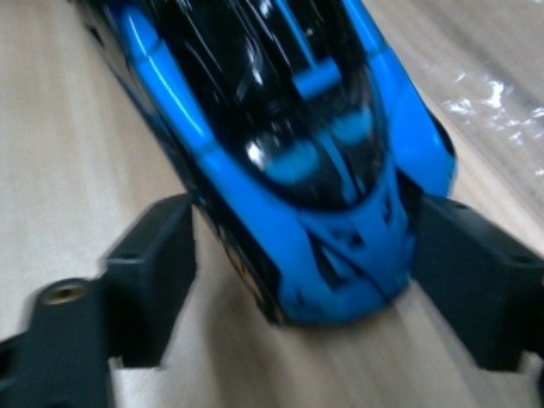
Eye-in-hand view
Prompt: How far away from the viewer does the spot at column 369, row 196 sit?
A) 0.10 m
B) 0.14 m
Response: A) 0.10 m

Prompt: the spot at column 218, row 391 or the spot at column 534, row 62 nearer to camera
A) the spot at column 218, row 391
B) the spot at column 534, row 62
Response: A) the spot at column 218, row 391

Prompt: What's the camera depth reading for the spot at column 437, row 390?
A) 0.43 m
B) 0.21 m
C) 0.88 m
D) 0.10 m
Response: D) 0.10 m

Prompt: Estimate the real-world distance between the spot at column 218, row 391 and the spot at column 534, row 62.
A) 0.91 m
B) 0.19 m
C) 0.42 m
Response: B) 0.19 m

